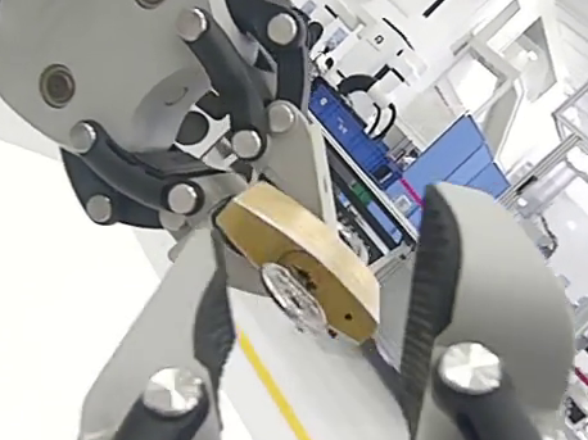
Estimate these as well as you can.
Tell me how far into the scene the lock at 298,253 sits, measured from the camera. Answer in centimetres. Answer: 14.7 centimetres, roughly.
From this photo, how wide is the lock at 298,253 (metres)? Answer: I'd estimate 0.023 metres.
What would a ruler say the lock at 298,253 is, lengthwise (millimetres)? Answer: Roughly 47 millimetres.
